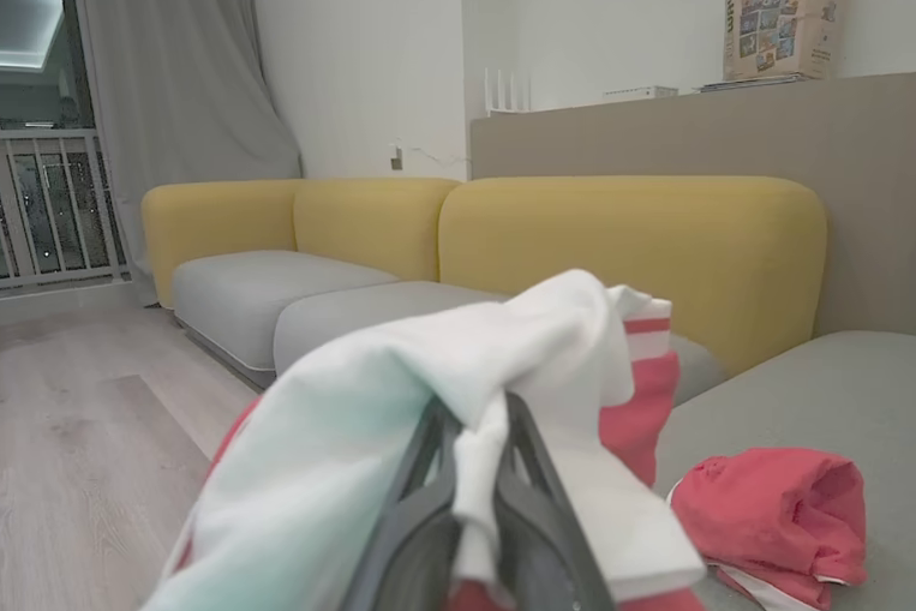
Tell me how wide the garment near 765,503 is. 14.7 centimetres
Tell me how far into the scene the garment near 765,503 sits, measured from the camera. 48.6 centimetres
